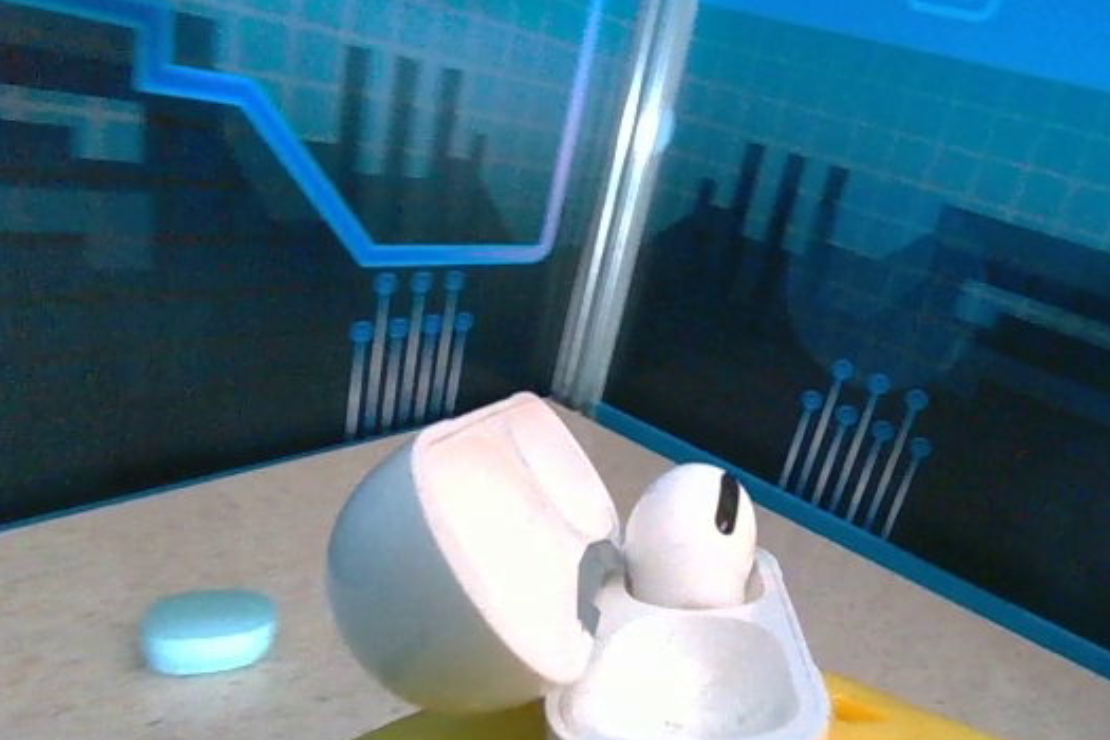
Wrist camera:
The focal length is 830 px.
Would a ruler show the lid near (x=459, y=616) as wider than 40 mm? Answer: no
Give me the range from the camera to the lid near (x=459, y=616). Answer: Approximately 2 in.
